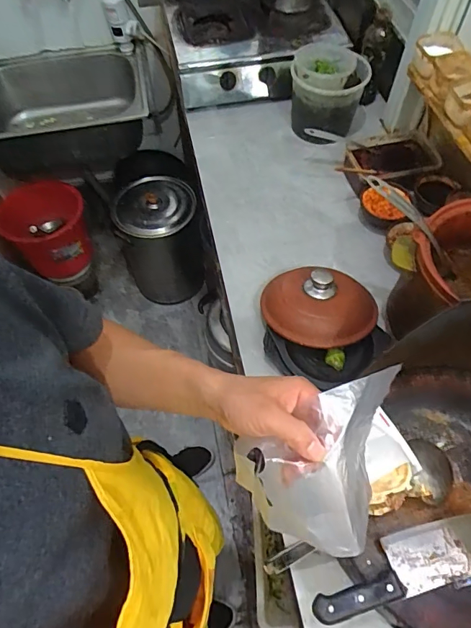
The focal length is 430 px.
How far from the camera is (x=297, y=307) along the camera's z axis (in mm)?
741

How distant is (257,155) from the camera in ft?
3.451

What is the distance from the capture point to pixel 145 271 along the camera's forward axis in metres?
1.510

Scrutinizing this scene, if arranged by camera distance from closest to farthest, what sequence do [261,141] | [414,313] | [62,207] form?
[414,313] < [261,141] < [62,207]

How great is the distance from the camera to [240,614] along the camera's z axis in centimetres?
116.3

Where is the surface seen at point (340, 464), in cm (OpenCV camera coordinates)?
(9.0, 13.0, 36.8)

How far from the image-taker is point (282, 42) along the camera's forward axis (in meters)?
1.054

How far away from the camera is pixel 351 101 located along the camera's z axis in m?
0.936

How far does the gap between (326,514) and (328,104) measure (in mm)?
868

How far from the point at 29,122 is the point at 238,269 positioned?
82.0cm

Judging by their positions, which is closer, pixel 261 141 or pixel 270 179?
pixel 270 179

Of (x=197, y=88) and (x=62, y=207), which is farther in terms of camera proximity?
(x=62, y=207)

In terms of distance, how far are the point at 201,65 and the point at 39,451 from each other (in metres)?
0.992

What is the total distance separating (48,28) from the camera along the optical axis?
1059 mm

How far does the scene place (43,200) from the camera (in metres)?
1.201

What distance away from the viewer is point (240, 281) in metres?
0.853

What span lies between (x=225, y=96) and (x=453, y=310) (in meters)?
0.811

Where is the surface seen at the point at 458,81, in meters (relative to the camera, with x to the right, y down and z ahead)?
(0.411, -0.429, 0.787)

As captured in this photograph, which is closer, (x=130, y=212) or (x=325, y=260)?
(x=325, y=260)

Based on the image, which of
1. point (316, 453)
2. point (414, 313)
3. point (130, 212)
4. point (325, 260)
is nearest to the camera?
point (316, 453)

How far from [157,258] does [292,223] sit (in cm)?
64.9

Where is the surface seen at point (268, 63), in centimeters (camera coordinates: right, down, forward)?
(8.0, -61.2, 104.4)

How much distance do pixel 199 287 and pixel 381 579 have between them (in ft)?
3.752
